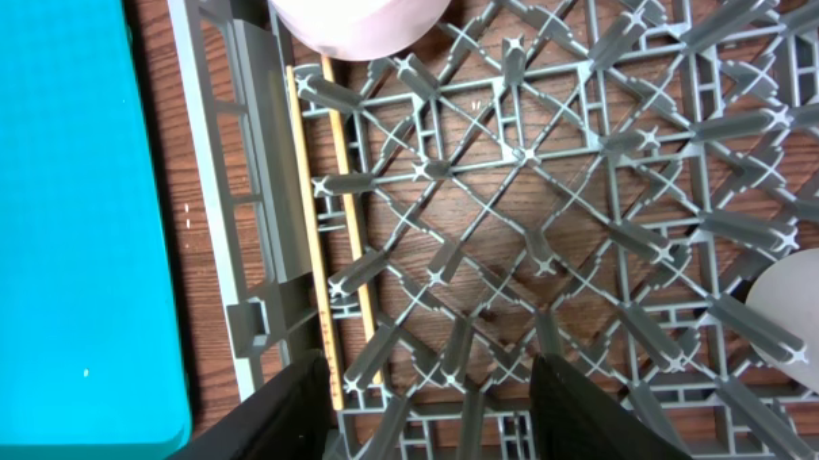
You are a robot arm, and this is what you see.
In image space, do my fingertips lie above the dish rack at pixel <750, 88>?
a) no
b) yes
a)
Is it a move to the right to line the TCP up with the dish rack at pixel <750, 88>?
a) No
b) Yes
b)
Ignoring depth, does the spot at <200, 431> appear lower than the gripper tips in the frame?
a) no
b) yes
b)
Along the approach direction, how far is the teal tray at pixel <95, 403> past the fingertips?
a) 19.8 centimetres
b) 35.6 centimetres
a)
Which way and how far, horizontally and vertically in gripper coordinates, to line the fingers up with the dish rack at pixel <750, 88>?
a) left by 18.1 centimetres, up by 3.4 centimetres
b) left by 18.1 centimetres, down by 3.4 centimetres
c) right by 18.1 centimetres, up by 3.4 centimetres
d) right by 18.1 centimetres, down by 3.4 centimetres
c)
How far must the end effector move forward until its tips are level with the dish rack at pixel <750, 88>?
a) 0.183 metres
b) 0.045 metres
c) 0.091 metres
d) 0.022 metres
a)
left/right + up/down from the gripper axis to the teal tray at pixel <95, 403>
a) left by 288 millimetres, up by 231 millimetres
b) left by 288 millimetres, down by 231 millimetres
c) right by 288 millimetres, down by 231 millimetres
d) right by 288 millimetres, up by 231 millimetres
b)
